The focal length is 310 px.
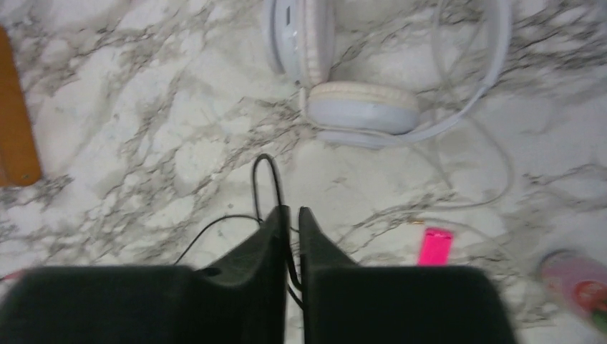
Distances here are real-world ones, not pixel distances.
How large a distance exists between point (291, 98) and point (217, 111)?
81 millimetres

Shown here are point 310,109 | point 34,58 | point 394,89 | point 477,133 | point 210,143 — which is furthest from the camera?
point 34,58

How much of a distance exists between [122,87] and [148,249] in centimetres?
19.1

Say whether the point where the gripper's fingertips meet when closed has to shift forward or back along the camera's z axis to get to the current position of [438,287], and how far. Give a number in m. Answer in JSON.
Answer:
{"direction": "back", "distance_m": 0.116}

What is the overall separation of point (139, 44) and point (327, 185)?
25.1 cm

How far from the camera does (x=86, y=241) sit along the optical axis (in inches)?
15.39

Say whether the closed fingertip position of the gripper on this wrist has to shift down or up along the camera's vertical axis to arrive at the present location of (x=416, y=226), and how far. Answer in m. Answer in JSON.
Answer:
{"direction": "down", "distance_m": 0.033}

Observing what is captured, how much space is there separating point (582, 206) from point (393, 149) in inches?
6.84

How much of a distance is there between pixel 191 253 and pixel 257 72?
220 millimetres

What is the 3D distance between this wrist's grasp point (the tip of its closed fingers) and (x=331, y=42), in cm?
16.5

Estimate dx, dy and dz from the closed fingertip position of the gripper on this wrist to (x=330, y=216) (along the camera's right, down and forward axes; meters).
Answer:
(0.031, 0.025, 0.173)

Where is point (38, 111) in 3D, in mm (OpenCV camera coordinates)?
(-322, -75, 371)

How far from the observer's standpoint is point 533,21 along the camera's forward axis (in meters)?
0.259

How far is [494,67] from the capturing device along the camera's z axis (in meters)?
0.221

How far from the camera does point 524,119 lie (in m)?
0.272

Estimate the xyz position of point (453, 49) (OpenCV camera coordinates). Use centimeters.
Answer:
(13.1, -11.0, 27.2)

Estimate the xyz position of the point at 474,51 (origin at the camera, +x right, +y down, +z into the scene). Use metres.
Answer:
(0.148, -0.106, 0.269)

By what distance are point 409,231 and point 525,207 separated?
10.7cm

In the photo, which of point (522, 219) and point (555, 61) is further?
point (522, 219)

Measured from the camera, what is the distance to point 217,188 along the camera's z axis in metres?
0.342

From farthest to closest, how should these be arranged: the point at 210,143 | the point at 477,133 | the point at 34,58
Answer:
the point at 34,58
the point at 210,143
the point at 477,133

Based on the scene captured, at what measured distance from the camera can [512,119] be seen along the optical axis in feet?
0.899

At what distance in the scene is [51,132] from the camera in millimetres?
372

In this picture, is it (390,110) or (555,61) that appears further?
(555,61)

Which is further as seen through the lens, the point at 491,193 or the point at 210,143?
the point at 210,143

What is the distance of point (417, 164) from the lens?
0.973 ft

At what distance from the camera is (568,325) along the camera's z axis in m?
0.296
